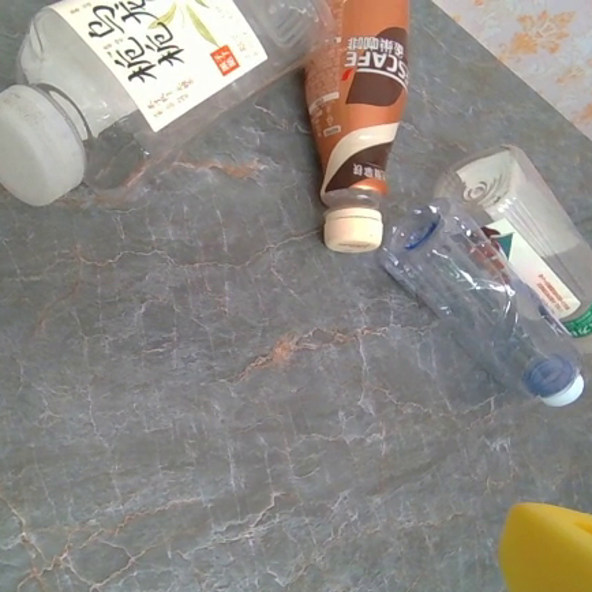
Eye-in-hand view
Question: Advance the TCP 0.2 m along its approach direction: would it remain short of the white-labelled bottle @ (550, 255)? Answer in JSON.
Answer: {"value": true}

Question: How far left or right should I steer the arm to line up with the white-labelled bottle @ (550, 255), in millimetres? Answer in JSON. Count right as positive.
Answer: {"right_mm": 210}

